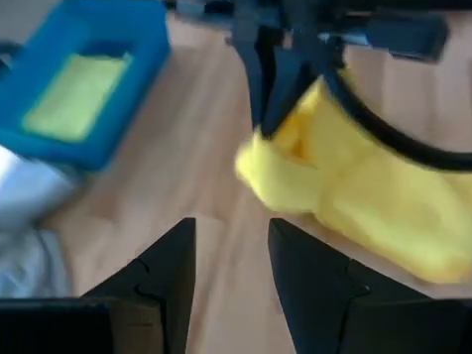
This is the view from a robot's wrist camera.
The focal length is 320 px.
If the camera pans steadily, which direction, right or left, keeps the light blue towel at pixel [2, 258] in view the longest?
Left.
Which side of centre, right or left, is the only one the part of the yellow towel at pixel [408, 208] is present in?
Right.
